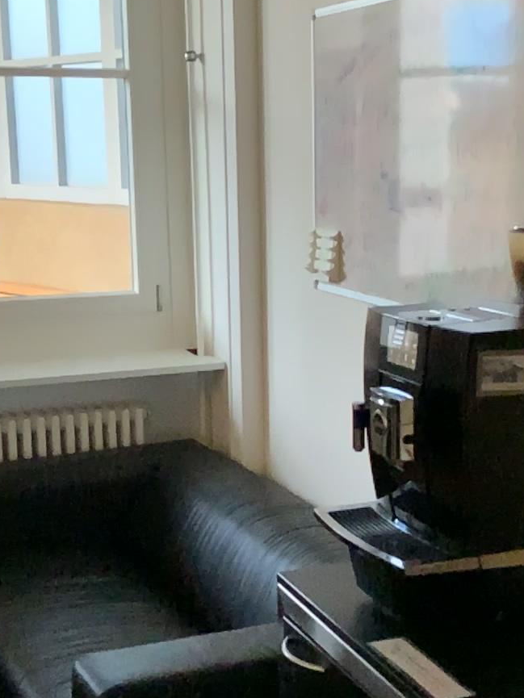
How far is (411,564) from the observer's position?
1864mm

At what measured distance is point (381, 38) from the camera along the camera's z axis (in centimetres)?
291

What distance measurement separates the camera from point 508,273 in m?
2.41

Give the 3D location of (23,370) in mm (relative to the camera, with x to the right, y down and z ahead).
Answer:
(-744, 70, 4043)

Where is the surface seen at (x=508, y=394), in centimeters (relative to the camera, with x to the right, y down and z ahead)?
(34, 6, 178)

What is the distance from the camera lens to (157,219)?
14.4 feet

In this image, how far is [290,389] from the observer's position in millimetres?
3577

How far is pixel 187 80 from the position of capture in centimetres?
414

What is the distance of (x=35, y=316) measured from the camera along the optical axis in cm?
431

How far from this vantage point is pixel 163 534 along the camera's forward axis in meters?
3.72

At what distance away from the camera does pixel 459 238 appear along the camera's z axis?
2613mm
